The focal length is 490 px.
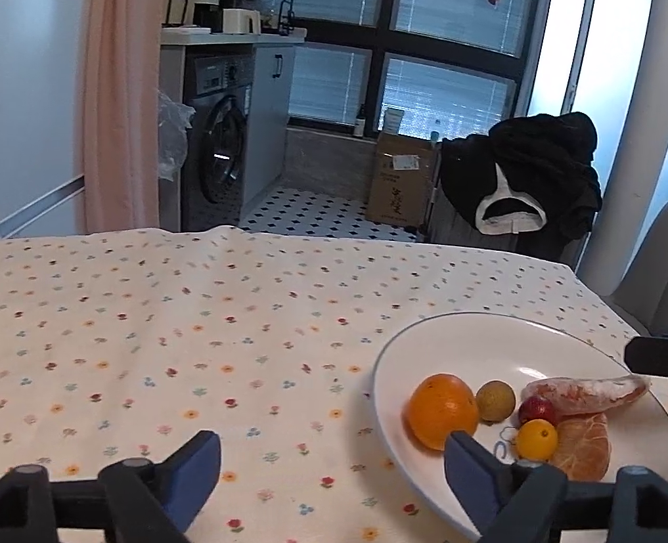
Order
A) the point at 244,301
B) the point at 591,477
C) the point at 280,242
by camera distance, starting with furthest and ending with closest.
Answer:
the point at 280,242, the point at 244,301, the point at 591,477

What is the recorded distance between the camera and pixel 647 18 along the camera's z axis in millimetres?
965

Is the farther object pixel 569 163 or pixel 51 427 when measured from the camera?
pixel 569 163

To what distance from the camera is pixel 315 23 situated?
253.5 cm

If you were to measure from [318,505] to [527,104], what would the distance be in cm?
255.8

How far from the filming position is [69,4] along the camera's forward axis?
822mm

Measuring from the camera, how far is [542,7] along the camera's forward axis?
211.4cm

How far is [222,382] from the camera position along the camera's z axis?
0.975ft

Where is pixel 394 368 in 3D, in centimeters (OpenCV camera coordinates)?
(3.5, 5.6, 27.9)

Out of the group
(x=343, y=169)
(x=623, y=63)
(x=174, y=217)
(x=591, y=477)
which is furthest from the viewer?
(x=343, y=169)

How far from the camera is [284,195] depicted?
2710 millimetres

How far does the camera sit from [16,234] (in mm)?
845

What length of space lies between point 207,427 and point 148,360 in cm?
6.8

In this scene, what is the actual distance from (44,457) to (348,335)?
0.745 feet

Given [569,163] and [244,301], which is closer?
[244,301]

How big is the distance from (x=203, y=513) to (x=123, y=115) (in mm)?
1079

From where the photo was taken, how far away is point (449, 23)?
2.395m

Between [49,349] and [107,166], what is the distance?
3.041 ft

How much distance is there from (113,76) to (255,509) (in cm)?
109.3

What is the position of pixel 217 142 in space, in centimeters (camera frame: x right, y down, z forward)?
(-44.2, -49.7, 178.5)

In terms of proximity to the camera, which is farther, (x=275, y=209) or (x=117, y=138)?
(x=275, y=209)

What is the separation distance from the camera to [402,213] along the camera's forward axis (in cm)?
248.5

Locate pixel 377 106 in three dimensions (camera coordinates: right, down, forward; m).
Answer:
(0.244, -0.945, 2.675)
